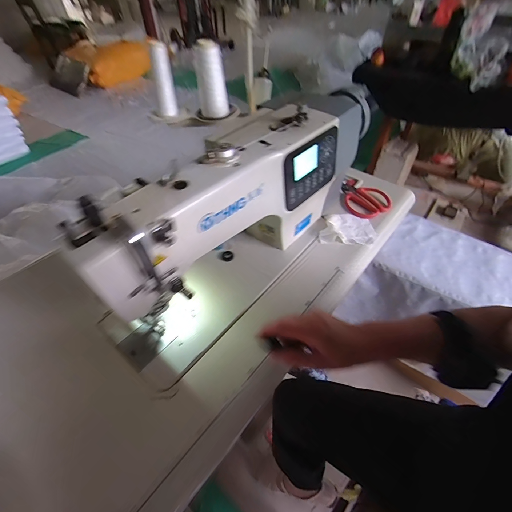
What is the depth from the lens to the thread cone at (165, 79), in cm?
76.6
